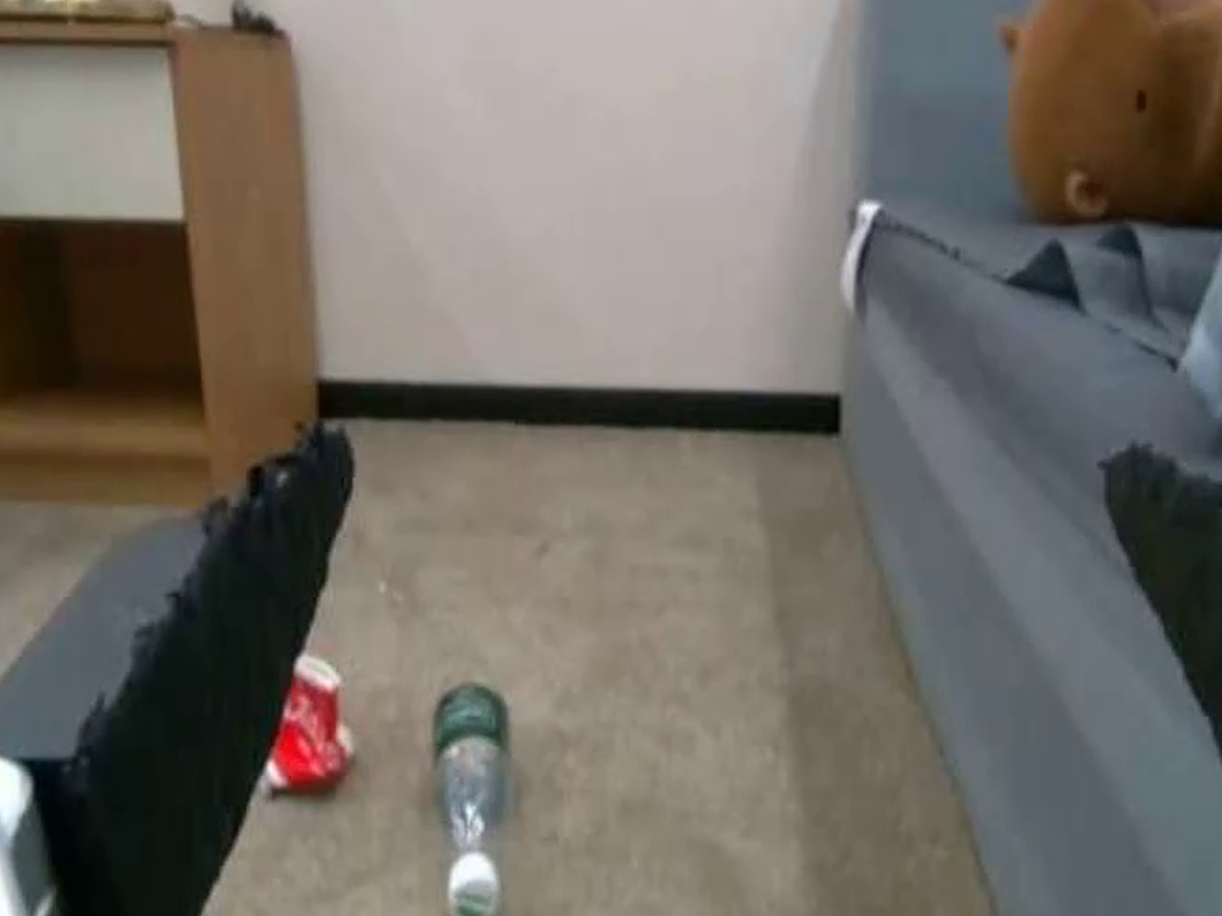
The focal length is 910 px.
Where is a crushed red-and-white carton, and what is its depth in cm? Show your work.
Position in the image: (310, 758)
Edges: (301, 791), (335, 673)
Size in pixels = sqrt((335 - 301)^2 + (791 - 673)^2) = 123 px
Actual size ≈ 8.7 cm
Depth = focal length * actual size / size in pixels = 910 * 8.7 / 123 = 64.4 cm
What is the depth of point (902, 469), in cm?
82.6
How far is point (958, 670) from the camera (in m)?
0.619
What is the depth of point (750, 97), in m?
1.327
